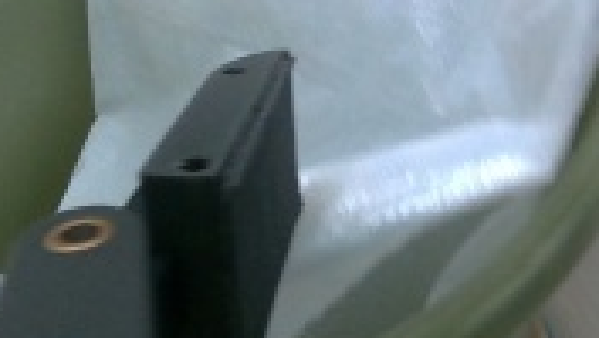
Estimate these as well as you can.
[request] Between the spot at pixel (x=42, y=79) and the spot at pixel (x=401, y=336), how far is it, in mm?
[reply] about 197 millimeters
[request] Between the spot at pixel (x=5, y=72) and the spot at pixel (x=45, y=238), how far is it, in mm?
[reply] about 197 millimeters
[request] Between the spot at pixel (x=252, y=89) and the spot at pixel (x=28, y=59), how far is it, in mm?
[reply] about 186 millimeters
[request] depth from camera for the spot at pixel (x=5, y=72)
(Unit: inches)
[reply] about 10.0 inches
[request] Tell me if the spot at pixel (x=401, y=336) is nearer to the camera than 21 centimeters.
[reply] yes
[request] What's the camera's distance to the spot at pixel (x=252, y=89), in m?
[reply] about 0.095 meters
